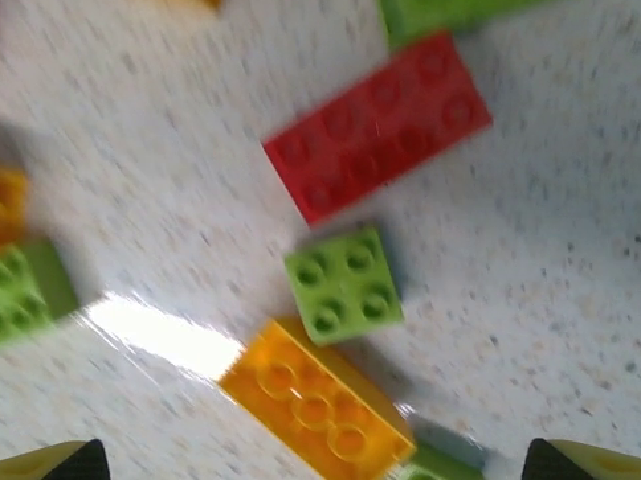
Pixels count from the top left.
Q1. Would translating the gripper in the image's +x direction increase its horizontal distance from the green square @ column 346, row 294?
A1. No

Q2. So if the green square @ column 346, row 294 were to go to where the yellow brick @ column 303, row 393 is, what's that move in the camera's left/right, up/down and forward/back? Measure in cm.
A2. 1.3 cm left, 3.3 cm down, 0.8 cm forward

